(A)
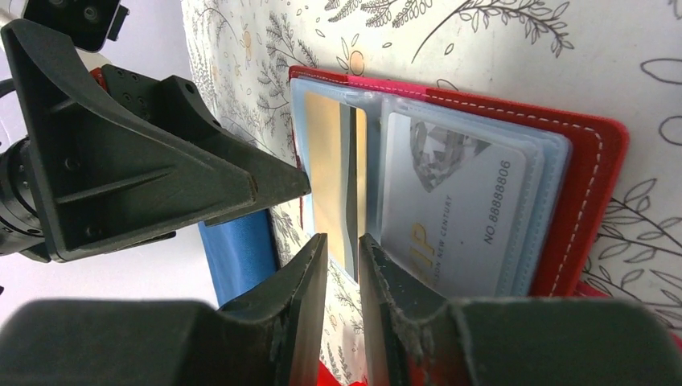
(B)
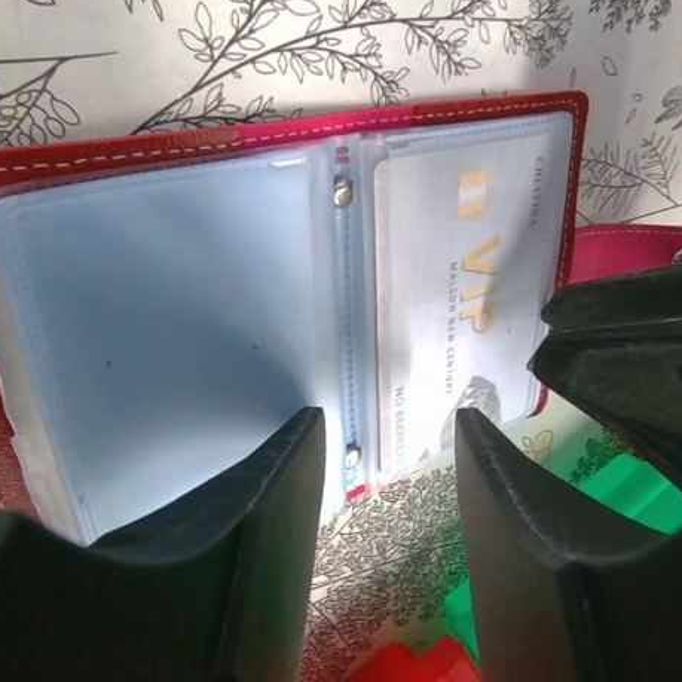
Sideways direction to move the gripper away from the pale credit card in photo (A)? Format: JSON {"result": "left"}
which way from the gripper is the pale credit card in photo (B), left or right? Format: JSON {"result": "right"}
